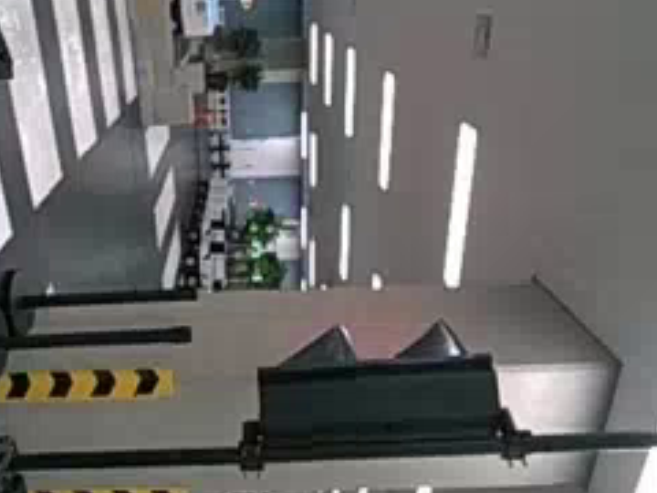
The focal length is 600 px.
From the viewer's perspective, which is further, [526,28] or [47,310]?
[526,28]

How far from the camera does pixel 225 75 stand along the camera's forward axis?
13.68 metres

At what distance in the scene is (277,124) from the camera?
14968 mm

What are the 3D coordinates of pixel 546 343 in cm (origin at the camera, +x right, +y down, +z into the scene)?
(95.6, 43.8, 282.6)

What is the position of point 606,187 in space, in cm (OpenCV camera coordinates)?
(117.3, -25.2, 276.0)

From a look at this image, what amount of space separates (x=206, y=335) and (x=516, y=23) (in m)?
2.46

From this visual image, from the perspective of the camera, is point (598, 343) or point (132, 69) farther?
point (132, 69)

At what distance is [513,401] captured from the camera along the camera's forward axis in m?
2.69

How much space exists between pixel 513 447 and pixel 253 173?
1383.6 cm

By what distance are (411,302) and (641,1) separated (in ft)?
5.28

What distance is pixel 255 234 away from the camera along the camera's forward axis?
10966mm

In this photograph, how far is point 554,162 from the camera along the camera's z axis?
10.489 ft

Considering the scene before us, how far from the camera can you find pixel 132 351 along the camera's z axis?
2.63 meters

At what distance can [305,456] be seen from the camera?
1735mm

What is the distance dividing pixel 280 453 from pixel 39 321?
5.989 ft

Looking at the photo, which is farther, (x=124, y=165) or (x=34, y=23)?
(x=124, y=165)

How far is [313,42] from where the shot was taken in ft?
40.53

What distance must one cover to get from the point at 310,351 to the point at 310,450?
1.090 ft

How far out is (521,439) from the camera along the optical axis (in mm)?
1799

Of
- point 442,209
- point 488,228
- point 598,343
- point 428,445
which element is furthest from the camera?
point 442,209

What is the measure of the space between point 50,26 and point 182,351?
214.9 centimetres

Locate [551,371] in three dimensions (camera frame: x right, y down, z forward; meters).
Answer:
(0.923, 0.528, 2.661)

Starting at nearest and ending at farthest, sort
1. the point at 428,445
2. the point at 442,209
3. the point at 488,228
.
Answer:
the point at 428,445, the point at 488,228, the point at 442,209
